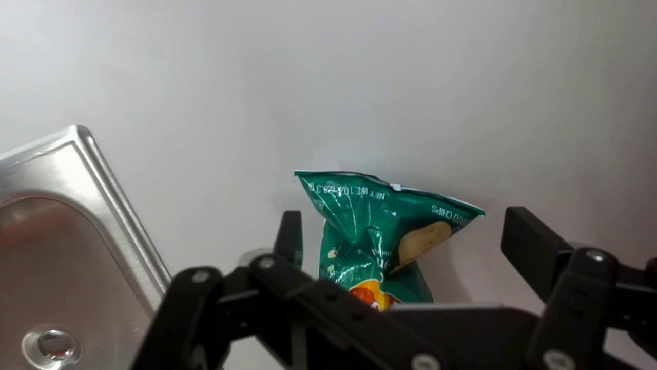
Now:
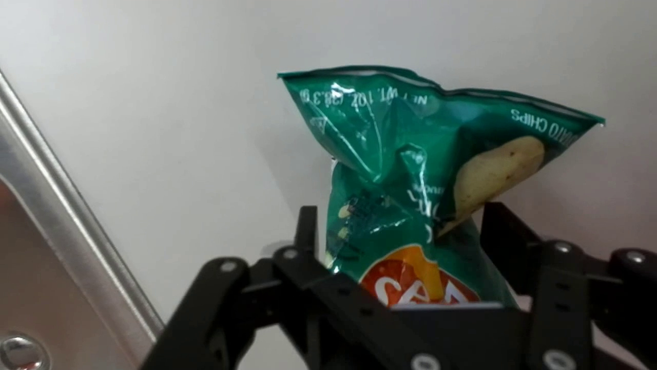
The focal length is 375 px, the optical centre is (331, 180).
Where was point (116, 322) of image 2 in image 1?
hidden
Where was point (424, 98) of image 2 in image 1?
[383, 195]
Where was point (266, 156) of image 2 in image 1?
[278, 210]
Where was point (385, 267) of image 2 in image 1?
[357, 291]
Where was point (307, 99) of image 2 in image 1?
[312, 189]
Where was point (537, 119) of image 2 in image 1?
[446, 211]
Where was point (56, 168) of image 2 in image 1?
[128, 213]
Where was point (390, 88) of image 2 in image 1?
[363, 187]
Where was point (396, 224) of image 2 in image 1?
[364, 265]
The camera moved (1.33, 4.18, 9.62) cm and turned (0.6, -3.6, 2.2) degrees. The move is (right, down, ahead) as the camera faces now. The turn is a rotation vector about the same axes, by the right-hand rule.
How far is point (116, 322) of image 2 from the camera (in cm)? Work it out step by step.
Match in image 1: hidden, so can't triangulate
Depth by eye ≈ 23.4 cm
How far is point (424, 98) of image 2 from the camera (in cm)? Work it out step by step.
Match in image 1: (383, 195)
Lens distortion: small
With the camera's turn undone = (383, 195) rotated by (-0.6, 3.6, -2.2) degrees = (408, 197)
Shift in y = 197 - 98 = 99 px
Pixels from centre = 197 - 180 = 17 px
Depth = (focal length × move down - pixels from centre × move ahead) / shift = (375 × 4.18 - 17 × 9.62) / 99 = (1567.5 - 163.54) / 99 = 1403.96 / 99 = 14.2 cm
